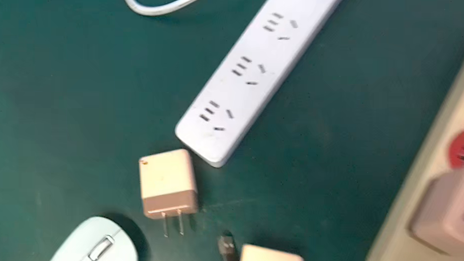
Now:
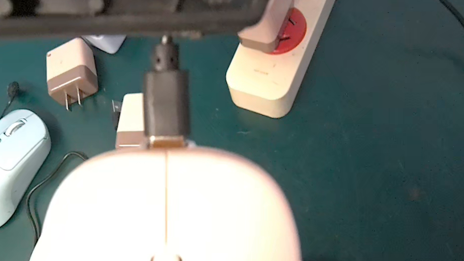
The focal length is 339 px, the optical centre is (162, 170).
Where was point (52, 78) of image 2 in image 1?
[149, 196]
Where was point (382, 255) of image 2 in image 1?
out of view
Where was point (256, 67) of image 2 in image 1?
out of view
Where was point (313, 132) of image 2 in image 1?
out of view
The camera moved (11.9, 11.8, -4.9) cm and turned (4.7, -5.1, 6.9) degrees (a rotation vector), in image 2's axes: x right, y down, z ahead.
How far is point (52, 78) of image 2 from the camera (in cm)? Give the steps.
Match in image 1: (149, 196)
Lens distortion: small, but non-square pixels can throw off triangulation
Depth ≈ 31.1 cm
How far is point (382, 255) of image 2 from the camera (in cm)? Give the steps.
Match in image 1: out of view, so can't triangulate
Depth ≈ 20.7 cm
